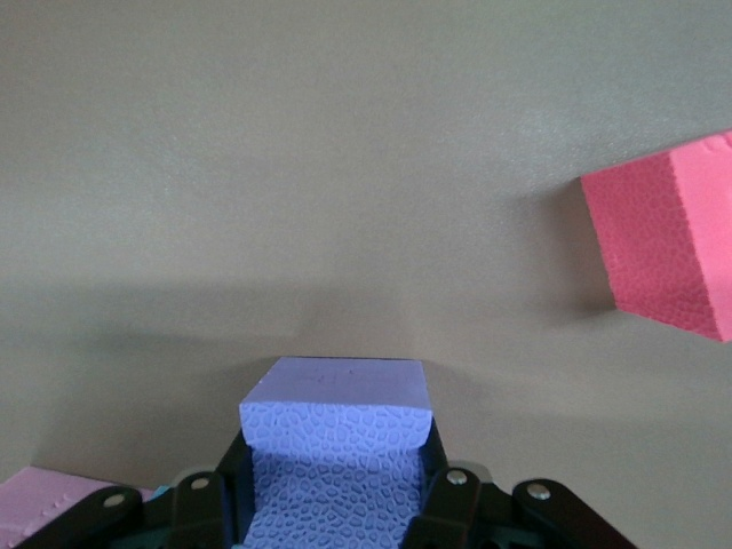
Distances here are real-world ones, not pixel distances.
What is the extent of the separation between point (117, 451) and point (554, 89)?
254 mm

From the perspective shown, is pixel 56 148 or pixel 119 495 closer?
pixel 119 495

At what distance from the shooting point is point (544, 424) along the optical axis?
0.196m

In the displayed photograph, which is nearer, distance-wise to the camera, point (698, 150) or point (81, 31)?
point (698, 150)

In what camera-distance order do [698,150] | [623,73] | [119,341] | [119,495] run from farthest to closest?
[119,341]
[623,73]
[698,150]
[119,495]

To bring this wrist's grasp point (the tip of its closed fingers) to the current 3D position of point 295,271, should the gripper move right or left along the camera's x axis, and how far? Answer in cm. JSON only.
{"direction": "left", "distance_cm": 2.1}

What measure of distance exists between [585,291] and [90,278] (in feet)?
0.718

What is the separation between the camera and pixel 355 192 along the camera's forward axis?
190 millimetres

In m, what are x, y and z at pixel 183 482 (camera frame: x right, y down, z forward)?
(-0.048, 0.054, 0.114)

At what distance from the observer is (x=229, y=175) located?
0.191m

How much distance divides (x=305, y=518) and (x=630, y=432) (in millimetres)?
148

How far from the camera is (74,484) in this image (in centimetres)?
20.3

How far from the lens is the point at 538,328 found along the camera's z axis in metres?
0.192

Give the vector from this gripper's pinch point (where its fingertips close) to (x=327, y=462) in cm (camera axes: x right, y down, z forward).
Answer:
(-0.2, -0.3, -3.0)

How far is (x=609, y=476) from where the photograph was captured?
197 millimetres

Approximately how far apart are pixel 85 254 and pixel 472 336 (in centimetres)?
17.7

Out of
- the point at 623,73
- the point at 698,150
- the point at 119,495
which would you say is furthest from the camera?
the point at 623,73

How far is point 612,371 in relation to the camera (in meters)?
0.192

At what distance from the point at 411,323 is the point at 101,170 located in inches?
6.00

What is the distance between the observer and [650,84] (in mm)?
181

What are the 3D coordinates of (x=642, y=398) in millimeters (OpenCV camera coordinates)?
(120, 54, 193)

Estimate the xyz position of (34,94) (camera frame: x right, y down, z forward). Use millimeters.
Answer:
(-146, -80, 192)

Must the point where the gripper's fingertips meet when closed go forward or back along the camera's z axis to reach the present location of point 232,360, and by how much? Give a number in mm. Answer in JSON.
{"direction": "forward", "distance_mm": 36}

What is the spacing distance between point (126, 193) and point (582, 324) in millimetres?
208

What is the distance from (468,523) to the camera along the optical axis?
9.2 cm

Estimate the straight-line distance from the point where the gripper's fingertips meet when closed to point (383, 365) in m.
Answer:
0.035

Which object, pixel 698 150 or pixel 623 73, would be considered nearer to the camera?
pixel 698 150
